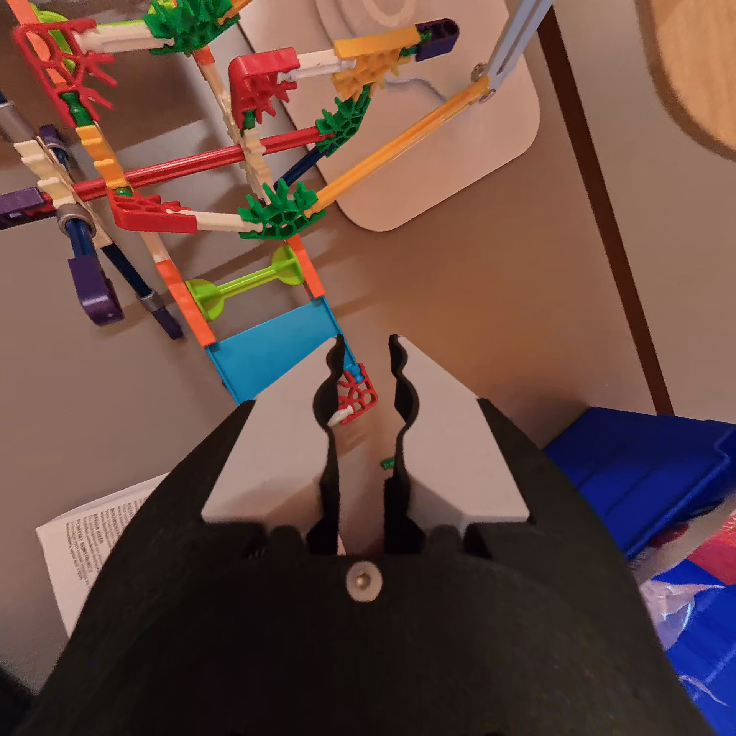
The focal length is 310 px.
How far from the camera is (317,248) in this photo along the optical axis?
20.1 centimetres

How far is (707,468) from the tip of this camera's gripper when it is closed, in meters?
0.21

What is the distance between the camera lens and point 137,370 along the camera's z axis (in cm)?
18.2

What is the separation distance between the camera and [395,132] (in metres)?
0.20

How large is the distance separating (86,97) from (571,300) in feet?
1.02

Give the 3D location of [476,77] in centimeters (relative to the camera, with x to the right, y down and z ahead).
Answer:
(6.5, -17.5, 18.6)

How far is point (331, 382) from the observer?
0.334ft

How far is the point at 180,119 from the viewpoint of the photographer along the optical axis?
17.3 cm

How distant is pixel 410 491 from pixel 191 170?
5.95 inches

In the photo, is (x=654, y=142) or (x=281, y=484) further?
(x=654, y=142)

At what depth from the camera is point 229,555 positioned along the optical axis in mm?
56

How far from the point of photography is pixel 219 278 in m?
0.19

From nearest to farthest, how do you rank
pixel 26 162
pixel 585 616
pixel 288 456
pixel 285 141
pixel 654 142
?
pixel 585 616
pixel 288 456
pixel 26 162
pixel 285 141
pixel 654 142

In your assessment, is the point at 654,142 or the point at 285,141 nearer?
the point at 285,141

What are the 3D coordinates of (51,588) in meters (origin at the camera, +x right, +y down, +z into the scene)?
(-0.188, 0.131, 0.183)

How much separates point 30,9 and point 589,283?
34.3 centimetres

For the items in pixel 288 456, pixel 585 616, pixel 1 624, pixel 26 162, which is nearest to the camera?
pixel 585 616

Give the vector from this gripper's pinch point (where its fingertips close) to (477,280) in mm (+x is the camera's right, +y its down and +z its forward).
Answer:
(82, -52, 81)

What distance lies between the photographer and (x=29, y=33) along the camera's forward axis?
0.10 metres

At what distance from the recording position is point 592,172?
24.7 centimetres

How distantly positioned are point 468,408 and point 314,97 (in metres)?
0.21

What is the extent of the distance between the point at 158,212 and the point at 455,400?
0.12 m

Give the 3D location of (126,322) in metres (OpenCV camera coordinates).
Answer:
(-0.139, -0.026, 0.178)

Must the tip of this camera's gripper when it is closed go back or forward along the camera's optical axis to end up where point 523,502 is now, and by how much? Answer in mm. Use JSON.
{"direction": "back", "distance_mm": 87}

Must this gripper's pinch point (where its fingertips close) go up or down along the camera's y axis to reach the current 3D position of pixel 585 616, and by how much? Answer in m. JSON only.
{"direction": "down", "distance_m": 0.054}
